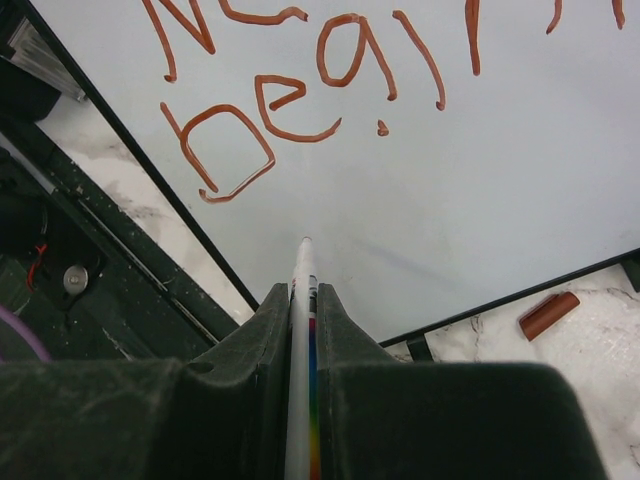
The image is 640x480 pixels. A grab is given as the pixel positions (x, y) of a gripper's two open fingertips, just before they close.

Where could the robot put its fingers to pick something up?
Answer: [[524, 291], [565, 335]]

